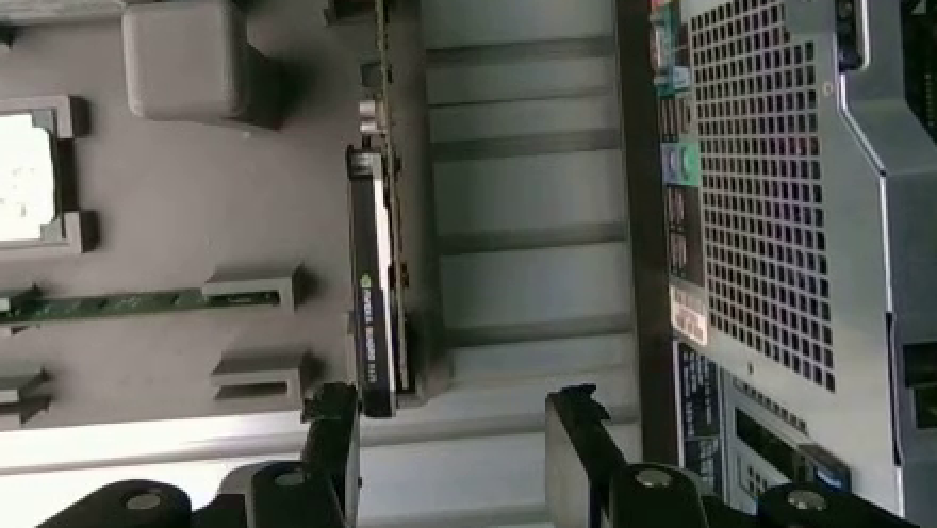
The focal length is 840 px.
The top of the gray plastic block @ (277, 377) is three centimetres above the tabletop.
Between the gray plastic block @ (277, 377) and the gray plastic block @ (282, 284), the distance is four centimetres.
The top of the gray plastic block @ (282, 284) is three centimetres above the tabletop.
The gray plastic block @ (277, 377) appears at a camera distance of thirty-three centimetres.
